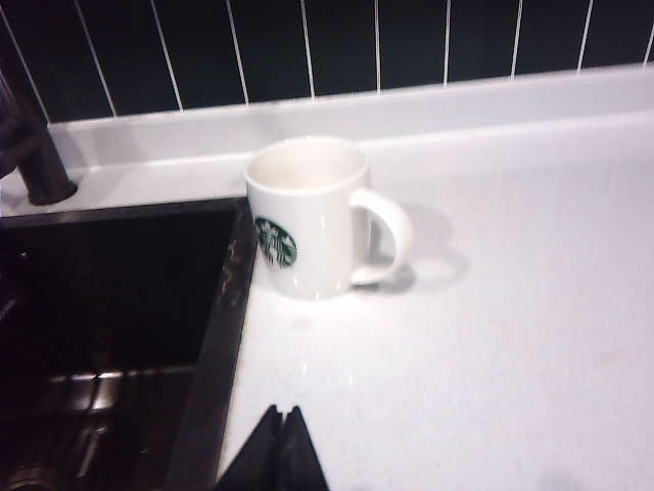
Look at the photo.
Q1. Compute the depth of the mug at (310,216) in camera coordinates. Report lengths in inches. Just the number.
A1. 11.4

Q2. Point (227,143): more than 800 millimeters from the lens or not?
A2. No.

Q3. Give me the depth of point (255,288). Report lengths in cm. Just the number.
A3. 35.0

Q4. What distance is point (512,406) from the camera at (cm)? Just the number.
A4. 25.1

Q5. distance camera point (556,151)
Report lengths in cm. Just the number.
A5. 50.3

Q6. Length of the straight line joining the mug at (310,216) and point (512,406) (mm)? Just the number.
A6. 157

